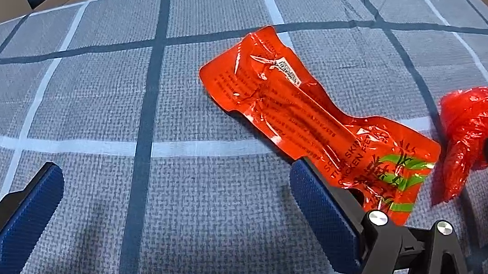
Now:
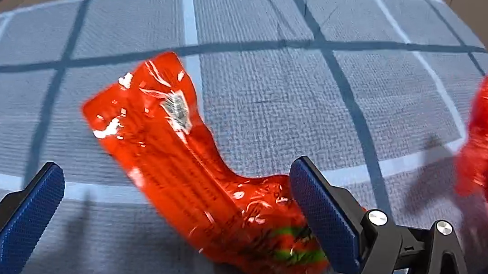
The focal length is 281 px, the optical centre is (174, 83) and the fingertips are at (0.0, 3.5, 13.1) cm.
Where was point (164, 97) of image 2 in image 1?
[271, 63]
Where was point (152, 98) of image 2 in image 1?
[261, 64]
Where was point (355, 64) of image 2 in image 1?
[410, 40]
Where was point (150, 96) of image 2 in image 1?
[260, 62]
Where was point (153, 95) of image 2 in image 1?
[262, 61]
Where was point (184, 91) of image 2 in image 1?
[287, 57]
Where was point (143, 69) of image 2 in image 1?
[248, 40]
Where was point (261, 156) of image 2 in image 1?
[354, 109]
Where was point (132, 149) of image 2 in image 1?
[251, 105]
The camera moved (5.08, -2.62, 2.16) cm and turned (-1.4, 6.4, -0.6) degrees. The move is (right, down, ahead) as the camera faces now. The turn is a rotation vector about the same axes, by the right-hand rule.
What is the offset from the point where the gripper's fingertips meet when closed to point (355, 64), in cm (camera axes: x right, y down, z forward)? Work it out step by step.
Same point in image 1: (410, 40)
Lens distortion: too large to triangulate
Depth ≈ 18.1 cm
Right of the camera ≈ 13.8 cm
Down from the camera ≈ -1.5 cm
Offset = (right, down, depth) - fingertips = (13.8, -1.5, 18.1) - (0.0, 3.5, 13.1) = (13.8, -5.0, 5.0) cm
If I closed now, would that point be between the fingertips? no
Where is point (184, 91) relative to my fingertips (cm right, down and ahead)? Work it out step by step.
Same point in image 1: (287, 57)
Lens distortion: too large to triangulate
Depth ≈ 16.4 cm
Right of the camera = (x - centre x) × depth / focal length = (184 - 174) × 16.4 / 281 = 0.6 cm
Down from the camera = (y - centre y) × depth / focal length = (91 - 83) × 16.4 / 281 = 0.5 cm
Offset = (right, down, depth) - fingertips = (0.6, 0.5, 16.4) - (0.0, 3.5, 13.1) = (0.6, -3.0, 3.3) cm
If I closed now, would that point be between the fingertips? no
